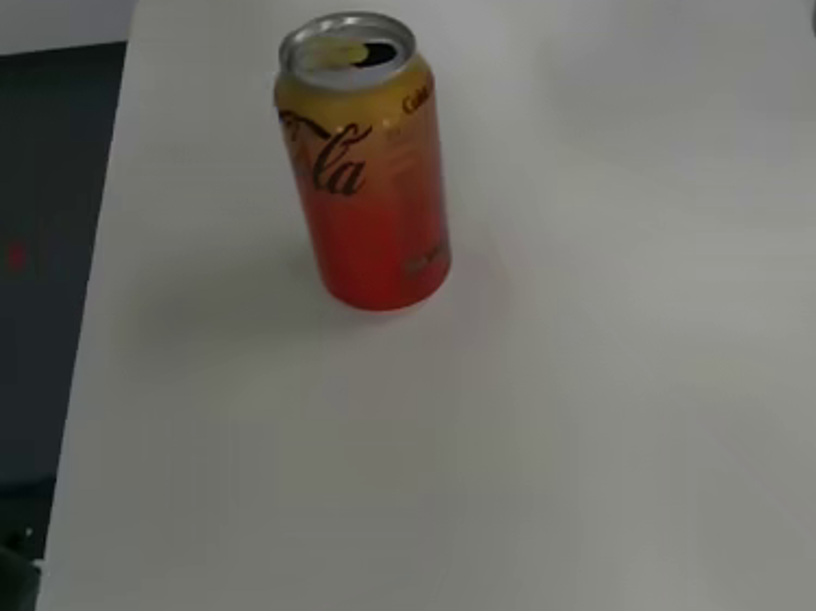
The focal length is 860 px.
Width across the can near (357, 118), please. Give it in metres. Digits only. 0.06
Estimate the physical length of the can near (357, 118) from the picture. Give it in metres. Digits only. 0.13
